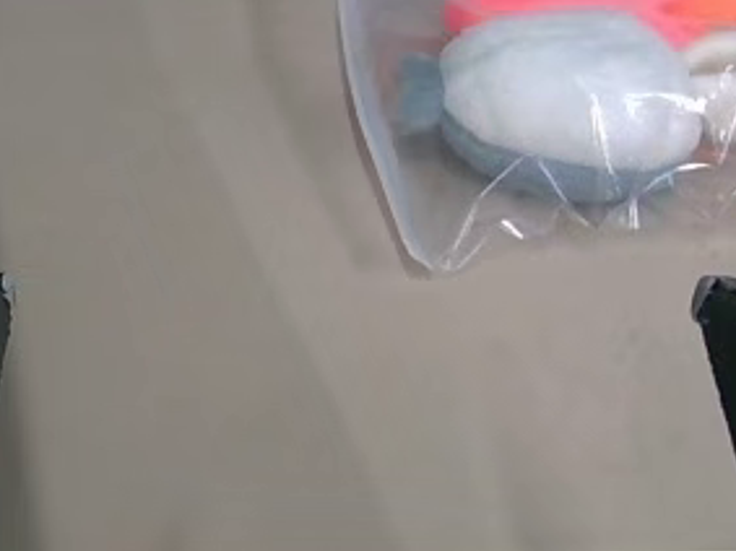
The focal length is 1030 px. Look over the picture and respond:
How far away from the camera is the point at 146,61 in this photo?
428mm

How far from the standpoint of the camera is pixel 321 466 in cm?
26.2

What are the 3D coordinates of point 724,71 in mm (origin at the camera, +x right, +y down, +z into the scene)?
(119, -69, 356)

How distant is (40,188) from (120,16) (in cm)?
13.9

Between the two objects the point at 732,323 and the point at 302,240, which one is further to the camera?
the point at 302,240

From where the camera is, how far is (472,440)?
0.274 meters

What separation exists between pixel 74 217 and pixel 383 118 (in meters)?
0.119

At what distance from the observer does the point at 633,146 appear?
0.350m

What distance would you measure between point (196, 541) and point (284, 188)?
0.162 metres

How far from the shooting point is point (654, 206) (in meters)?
0.353

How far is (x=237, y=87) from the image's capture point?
0.420 metres

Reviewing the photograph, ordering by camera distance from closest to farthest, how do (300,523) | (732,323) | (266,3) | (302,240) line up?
(732,323)
(300,523)
(302,240)
(266,3)

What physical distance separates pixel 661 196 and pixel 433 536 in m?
0.159

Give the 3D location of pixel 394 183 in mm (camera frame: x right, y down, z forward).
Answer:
(8, -33, 366)

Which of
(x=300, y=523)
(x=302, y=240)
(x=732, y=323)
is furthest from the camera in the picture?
(x=302, y=240)

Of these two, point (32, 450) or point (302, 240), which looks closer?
point (32, 450)

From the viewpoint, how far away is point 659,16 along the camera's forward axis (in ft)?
1.382

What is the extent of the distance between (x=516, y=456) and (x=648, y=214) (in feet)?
0.400

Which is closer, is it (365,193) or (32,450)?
(32,450)

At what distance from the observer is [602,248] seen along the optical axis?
1.142ft

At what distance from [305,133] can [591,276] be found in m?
0.127

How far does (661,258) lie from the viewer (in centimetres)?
34.5

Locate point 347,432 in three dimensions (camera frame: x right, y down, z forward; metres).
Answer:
(-0.006, 0.041, 0.273)
